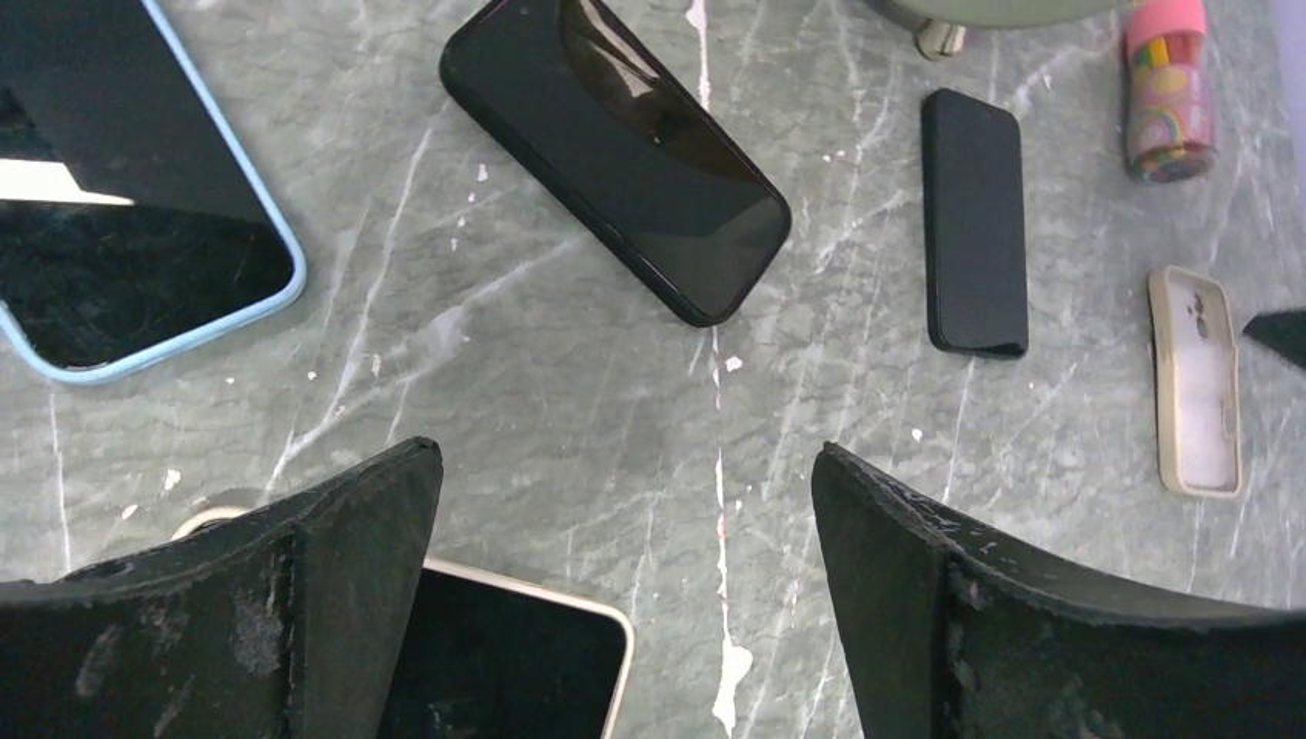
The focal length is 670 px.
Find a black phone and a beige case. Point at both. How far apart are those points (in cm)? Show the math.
Black phone: at (550, 73), depth ≈ 25.5 cm
Beige case: at (1198, 431), depth ≈ 45.0 cm
Offset in the image plane ≈ 44.2 cm
Depth offset = 45.0 - 25.5 = 19.5 cm
Straight-line distance = √(offset in the image plane² + depth offset²) = √(44.2² + 19.5²) = 48.3 cm
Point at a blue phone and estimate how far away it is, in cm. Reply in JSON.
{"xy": [151, 254], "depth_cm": 19.2}
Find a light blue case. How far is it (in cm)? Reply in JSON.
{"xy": [202, 334], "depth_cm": 19.5}
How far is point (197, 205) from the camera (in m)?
0.198
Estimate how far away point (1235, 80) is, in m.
0.544
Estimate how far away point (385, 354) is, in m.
0.228
